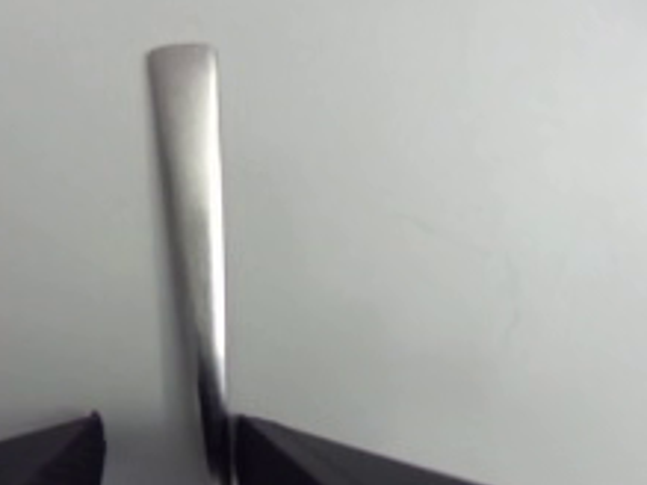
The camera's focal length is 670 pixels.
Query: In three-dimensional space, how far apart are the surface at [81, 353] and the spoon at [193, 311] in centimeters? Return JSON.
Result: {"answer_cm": 2.1}
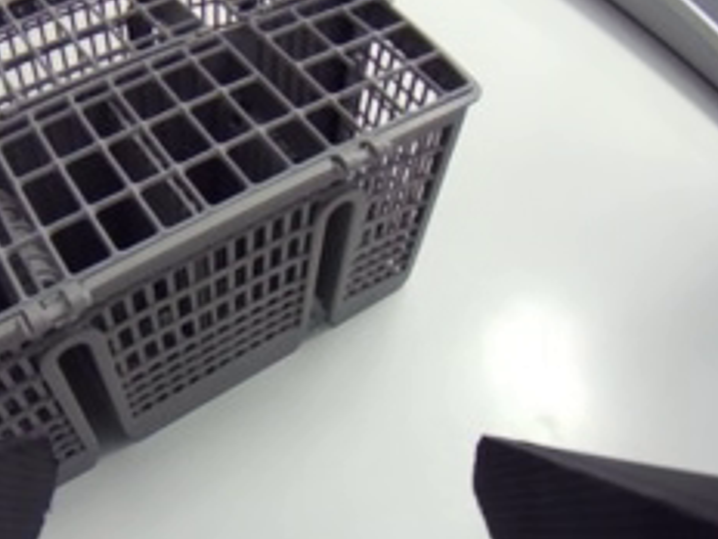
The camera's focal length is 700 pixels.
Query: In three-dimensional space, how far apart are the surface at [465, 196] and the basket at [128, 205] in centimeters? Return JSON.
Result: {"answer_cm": 21.7}
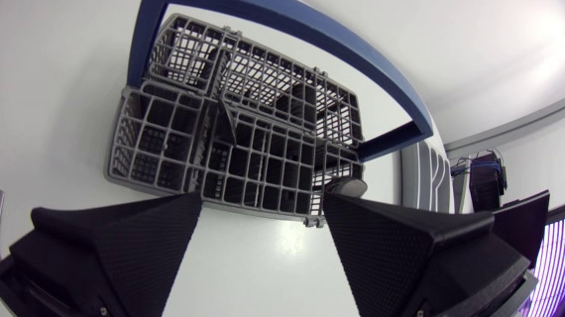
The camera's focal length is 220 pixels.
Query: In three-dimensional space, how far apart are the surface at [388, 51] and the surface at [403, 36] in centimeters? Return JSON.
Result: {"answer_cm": 9.4}
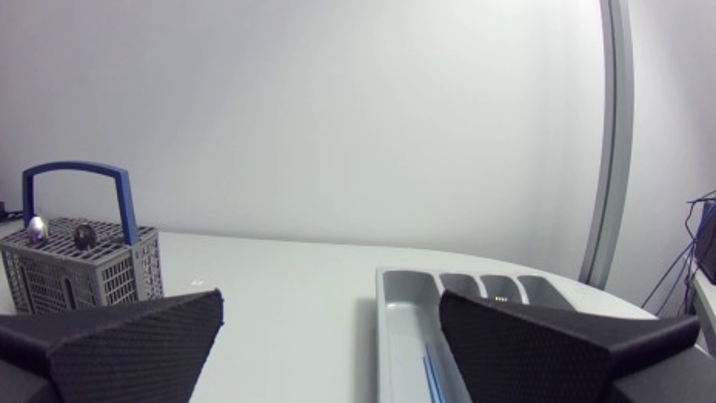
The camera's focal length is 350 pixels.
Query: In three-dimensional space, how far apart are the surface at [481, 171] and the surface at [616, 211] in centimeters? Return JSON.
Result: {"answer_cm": 34.5}
